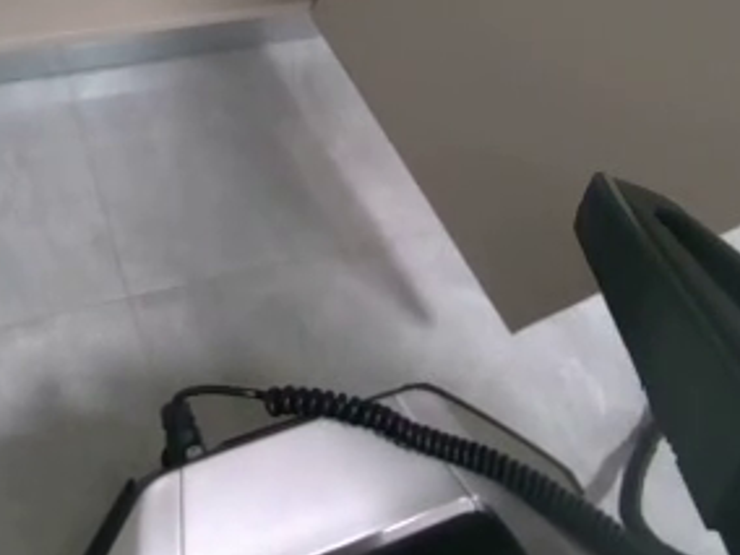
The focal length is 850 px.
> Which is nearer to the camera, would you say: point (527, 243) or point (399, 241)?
point (527, 243)
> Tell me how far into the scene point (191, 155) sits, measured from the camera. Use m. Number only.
0.872
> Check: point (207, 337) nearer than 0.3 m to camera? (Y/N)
N
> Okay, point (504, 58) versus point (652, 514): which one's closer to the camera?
point (504, 58)
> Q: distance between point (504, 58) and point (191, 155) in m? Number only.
0.355
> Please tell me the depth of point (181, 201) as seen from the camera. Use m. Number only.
0.856
